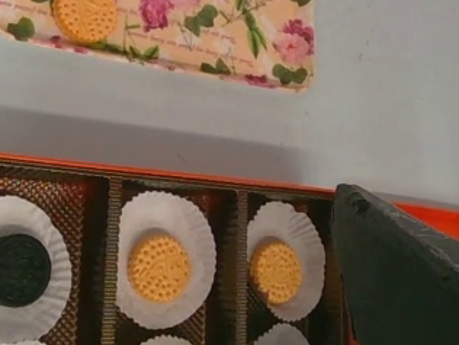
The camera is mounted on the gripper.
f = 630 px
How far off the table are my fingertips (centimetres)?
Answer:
28.8 centimetres.
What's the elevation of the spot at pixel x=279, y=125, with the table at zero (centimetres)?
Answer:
0.0 centimetres.
